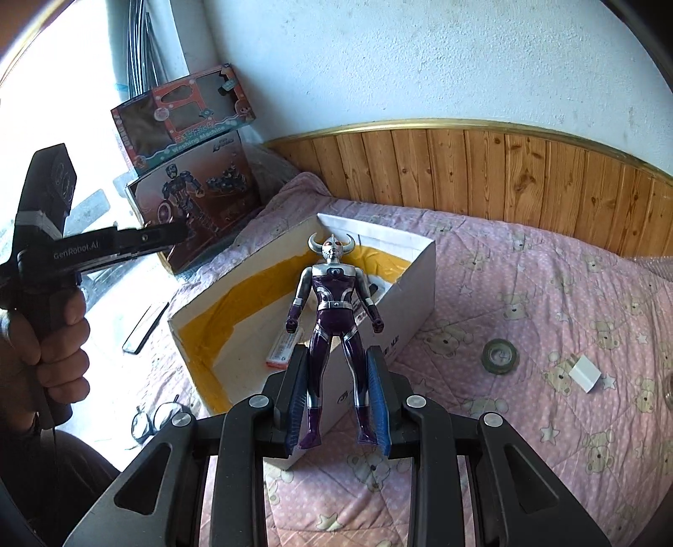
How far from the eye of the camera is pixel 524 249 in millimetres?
412

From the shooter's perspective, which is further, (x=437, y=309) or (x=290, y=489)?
(x=437, y=309)

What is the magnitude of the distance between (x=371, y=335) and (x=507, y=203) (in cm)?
47.3

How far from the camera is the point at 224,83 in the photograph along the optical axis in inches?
26.25

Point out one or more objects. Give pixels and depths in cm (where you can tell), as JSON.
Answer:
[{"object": "phone", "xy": [145, 328], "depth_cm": 51.7}, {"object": "small white block", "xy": [585, 373]}, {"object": "tape roll", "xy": [499, 356], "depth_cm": 27.2}]

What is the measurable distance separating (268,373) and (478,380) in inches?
11.08

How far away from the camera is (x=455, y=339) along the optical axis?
1.046ft

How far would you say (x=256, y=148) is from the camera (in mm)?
813

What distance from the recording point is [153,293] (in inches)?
25.87

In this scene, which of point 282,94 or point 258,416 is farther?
point 282,94

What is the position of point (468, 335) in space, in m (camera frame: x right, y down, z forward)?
(0.180, 0.068, 0.316)

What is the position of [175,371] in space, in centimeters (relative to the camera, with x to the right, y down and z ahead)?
(-29.7, 15.8, 39.1)

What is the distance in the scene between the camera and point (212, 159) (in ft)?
2.364

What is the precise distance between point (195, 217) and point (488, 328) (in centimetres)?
84.0

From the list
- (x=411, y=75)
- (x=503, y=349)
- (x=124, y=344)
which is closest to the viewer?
(x=503, y=349)

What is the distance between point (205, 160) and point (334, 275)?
32.09 inches

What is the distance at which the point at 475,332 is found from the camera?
31.7cm

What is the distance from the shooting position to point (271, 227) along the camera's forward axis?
731mm
